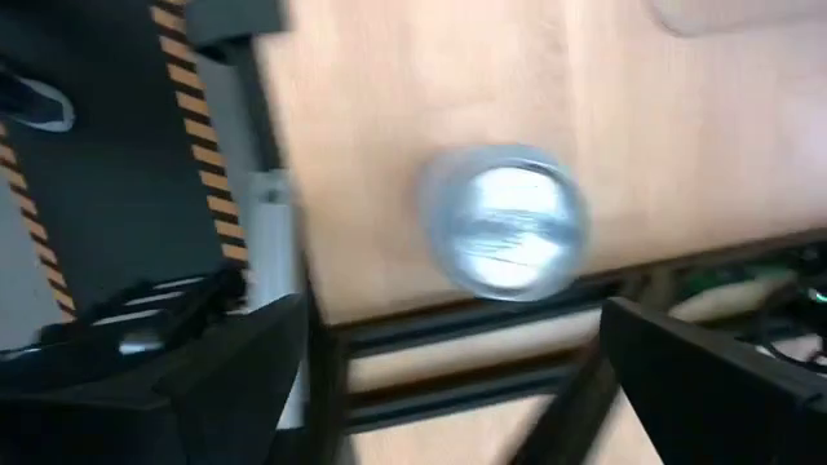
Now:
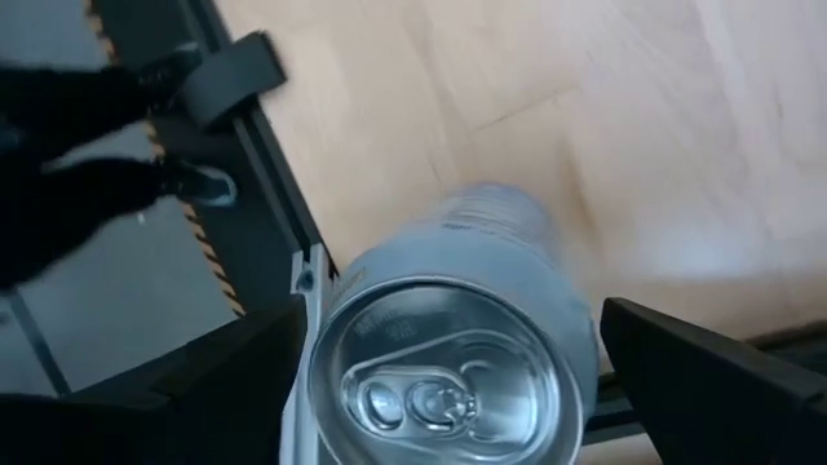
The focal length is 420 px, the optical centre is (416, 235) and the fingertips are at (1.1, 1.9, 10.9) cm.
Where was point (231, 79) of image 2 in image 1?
[229, 16]
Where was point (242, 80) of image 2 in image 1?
[239, 20]
